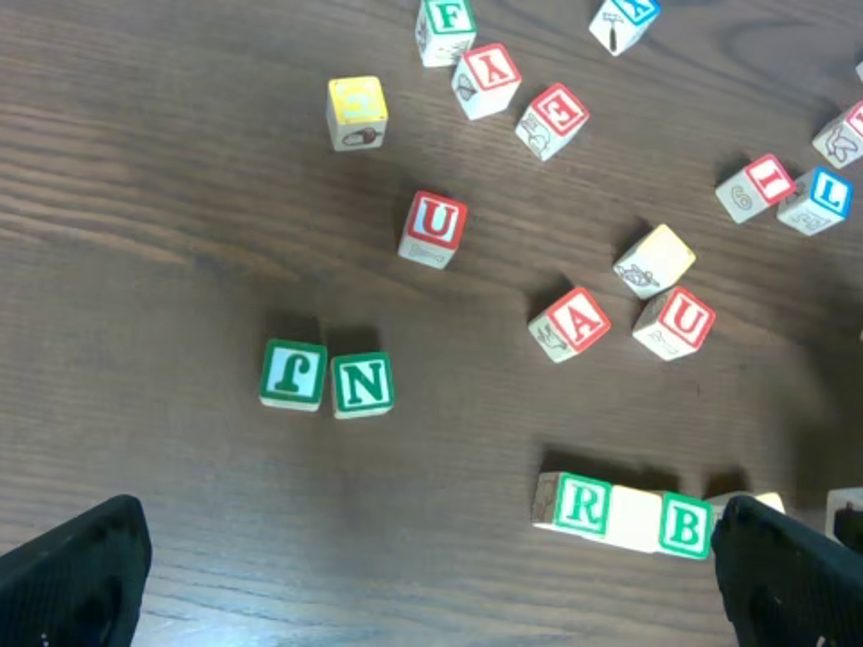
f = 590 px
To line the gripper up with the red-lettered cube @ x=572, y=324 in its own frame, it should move 8.3 cm right and 7.3 cm down.
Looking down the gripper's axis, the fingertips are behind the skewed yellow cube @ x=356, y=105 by 28.9 cm.
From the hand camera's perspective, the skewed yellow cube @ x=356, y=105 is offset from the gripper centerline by 3.7 cm up.
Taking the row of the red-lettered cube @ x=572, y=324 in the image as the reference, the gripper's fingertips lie below it.
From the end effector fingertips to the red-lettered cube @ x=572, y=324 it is 25.2 cm.
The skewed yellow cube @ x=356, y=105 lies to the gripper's left.
